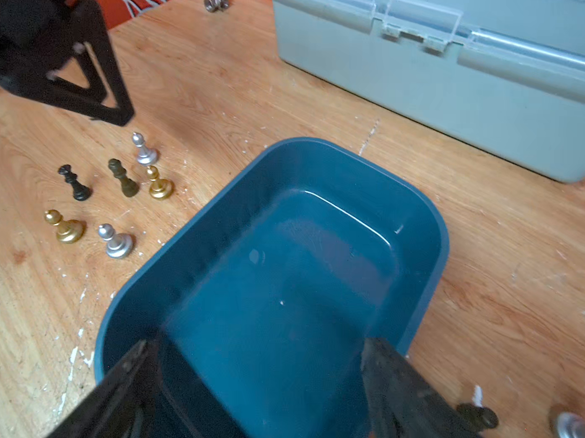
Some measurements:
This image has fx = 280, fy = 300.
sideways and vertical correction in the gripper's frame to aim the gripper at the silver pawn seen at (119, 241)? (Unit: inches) left 5.6 in / down 3.0 in
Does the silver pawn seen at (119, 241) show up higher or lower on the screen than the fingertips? higher
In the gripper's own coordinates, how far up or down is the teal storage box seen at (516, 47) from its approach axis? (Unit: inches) up 3.3 in
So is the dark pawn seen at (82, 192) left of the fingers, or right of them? left
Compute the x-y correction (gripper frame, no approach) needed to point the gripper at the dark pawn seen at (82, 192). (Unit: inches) left 8.2 in / down 2.2 in
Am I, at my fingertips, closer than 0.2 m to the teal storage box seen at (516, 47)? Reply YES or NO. NO
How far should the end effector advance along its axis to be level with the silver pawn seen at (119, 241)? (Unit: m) roughly 0.168 m
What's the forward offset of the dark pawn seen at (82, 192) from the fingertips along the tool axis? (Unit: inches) roughly 9.0 in
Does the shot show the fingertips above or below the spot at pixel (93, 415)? above
